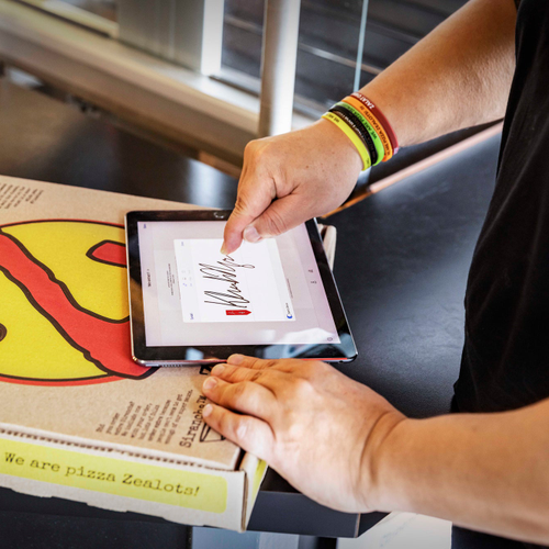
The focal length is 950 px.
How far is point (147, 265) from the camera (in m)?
0.968
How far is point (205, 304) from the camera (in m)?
0.921
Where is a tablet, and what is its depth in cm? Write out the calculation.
Location: (230, 293)
Edge pixels: (129, 271), (346, 320)
Size in pixels = sqrt((346 - 129)^2 + (320 - 271)^2) = 222 px
Actual size: about 22.0 cm
Depth = focal length * actual size / size in pixels = 950 * 22.0 / 222 = 94.1 cm
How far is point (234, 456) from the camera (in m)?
0.776
